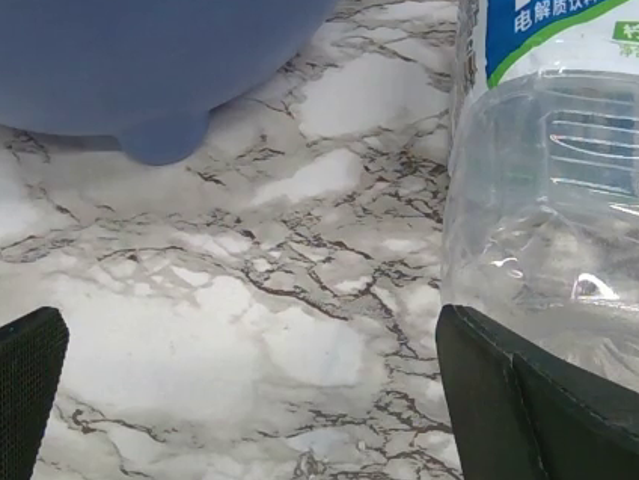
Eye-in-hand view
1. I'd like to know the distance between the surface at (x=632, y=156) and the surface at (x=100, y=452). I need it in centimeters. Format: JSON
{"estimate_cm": 16.5}
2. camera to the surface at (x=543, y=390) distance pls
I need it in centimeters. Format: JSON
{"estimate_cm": 9.7}
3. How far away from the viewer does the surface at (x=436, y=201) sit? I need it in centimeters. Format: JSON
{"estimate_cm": 22.8}
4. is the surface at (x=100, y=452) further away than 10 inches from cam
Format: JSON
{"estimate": false}
